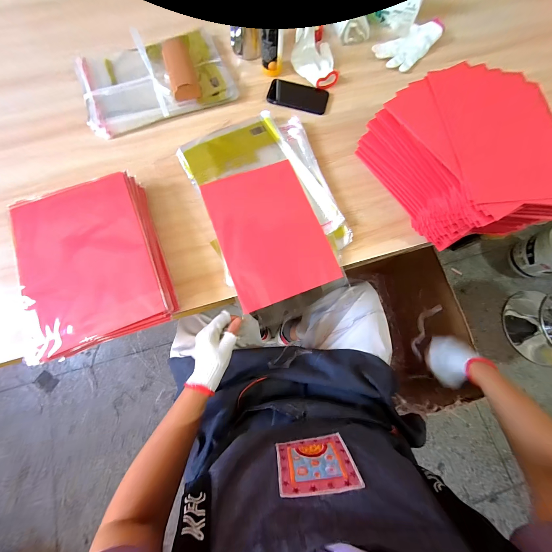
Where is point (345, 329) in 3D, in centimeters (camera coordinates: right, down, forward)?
(16.5, 12.7, 56.8)

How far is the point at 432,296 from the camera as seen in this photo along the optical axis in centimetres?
94.4

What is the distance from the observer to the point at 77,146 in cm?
53.3

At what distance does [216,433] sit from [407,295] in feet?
3.234

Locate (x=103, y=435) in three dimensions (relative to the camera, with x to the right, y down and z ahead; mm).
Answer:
(-772, 715, 1082)

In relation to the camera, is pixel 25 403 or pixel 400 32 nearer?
pixel 400 32

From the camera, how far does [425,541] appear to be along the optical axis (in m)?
0.180

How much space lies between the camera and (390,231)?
0.523m

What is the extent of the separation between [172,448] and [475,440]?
145.1 centimetres

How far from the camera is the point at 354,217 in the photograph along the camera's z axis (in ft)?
1.734

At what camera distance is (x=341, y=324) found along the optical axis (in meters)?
0.579

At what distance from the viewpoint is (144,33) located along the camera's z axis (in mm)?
632

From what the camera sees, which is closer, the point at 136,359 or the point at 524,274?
the point at 136,359

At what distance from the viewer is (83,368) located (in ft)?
3.752

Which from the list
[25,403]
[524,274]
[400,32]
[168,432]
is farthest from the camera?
[524,274]

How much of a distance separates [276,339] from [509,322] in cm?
133.9

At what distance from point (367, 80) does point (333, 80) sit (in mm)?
97

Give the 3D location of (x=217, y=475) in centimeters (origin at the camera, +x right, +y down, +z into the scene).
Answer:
(-6.1, 20.6, 24.9)

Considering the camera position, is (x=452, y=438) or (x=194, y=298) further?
(x=452, y=438)

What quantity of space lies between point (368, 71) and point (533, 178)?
47.8cm

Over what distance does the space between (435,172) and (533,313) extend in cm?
133.7

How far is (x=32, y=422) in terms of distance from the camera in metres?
1.065

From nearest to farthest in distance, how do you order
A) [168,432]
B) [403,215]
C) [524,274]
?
[168,432] → [403,215] → [524,274]
